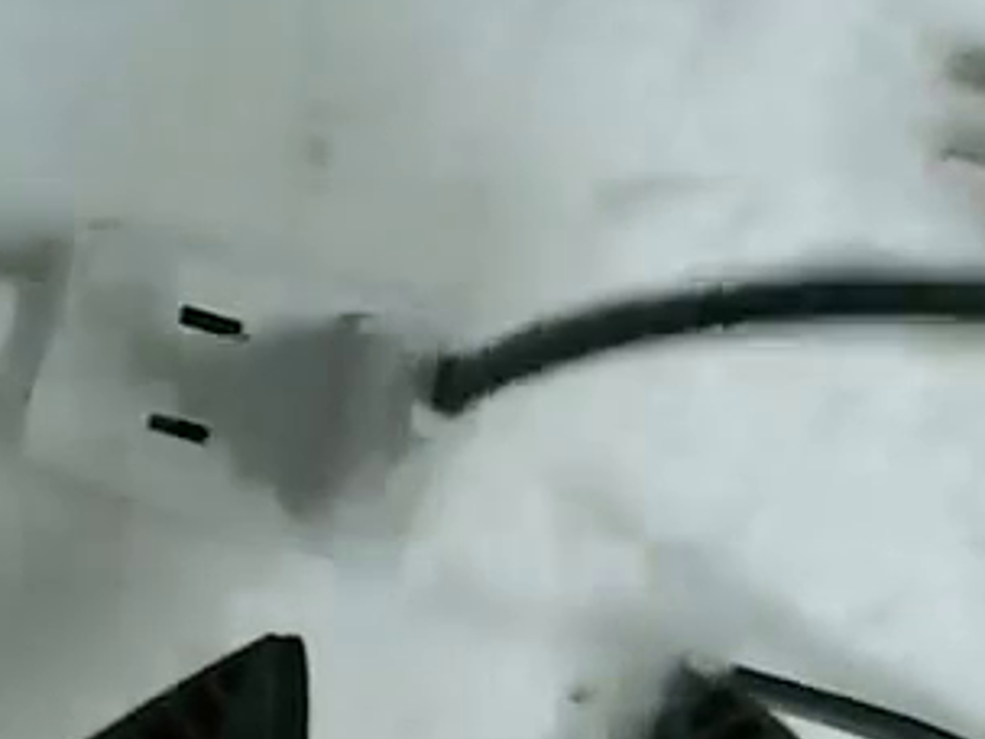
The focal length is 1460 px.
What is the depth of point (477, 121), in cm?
17.9
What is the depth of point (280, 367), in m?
0.162
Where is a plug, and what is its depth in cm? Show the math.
Location: (202, 384)
Endpoints: (175, 510), (237, 258)
Size in the image = sqrt((237 - 175)^2 + (510 - 258)^2) = 260 px
Real size: about 2.9 cm
Distance = focal length * real size / size in the image = 1460 * 2.9 / 260 = 16.3 cm
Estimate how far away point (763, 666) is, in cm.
17.9
